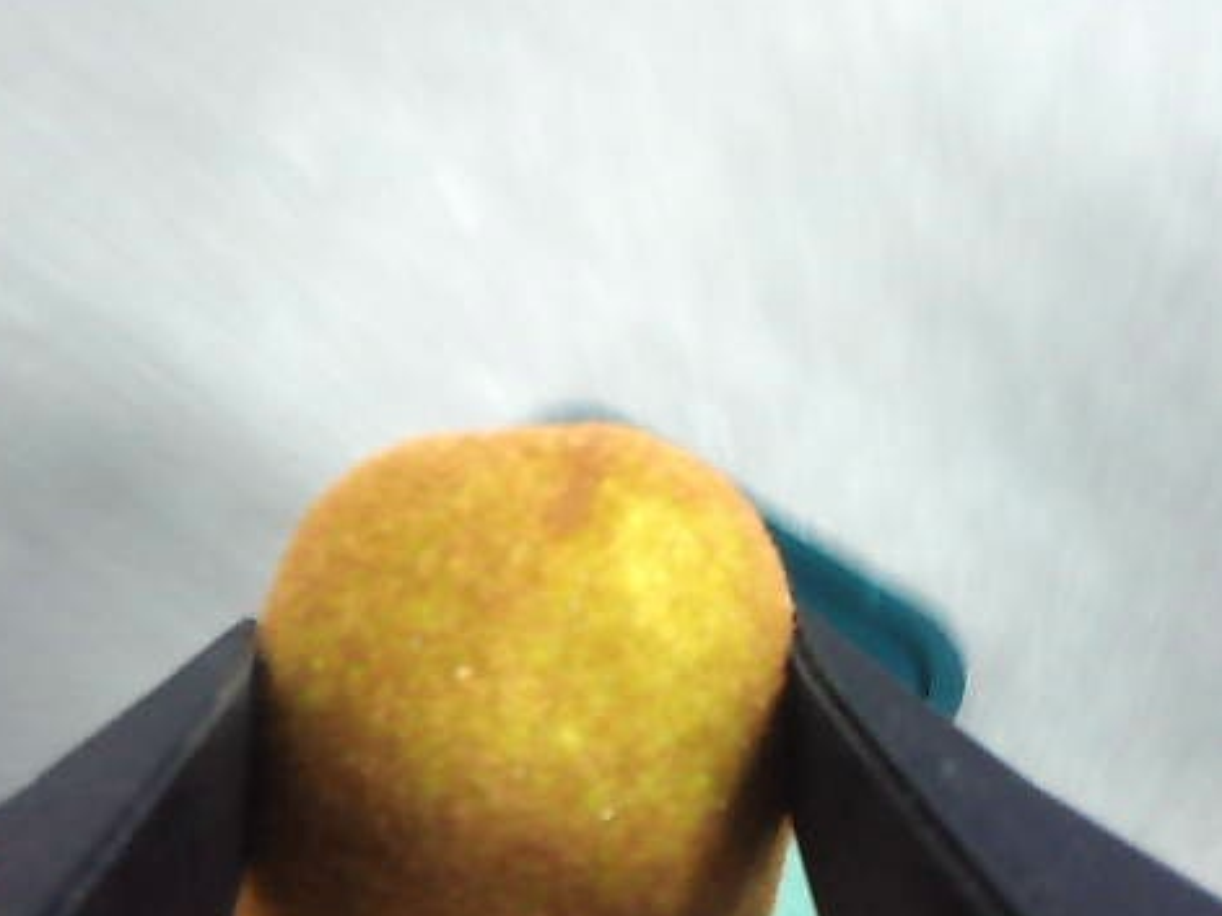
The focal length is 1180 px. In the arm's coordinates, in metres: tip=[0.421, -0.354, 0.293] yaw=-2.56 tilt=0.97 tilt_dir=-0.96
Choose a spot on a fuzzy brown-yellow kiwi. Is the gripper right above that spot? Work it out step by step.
Fuzzy brown-yellow kiwi: pixel (525, 629)
Spot straight below the gripper: (535, 647)
Offset right in the image ≈ -0.001 m
Offset up in the image ≈ -0.008 m
Image right, in the arm's axes = (cos(yaw), sin(yaw)) = (cos(-2.56), sin(-2.56)) = (-0.836, -0.549)
Image up, in the arm's axes = (-sin(yaw), cos(yaw)) = (0.549, -0.836)
Move = offset right × image right + offset up × image up = -0.001 × (-0.836, -0.549) + (-0.008) × (0.549, -0.836) = (-0.004, 0.007) m
Goal = tip + move = (0.421, -0.354) + (-0.004, 0.007) = (0.417, -0.347) m
Length of the move = √((-0.004)² + 0.007²) = 0.008 m
Lined up (within 0.02 m)? 0.008 < 0.02, so yes
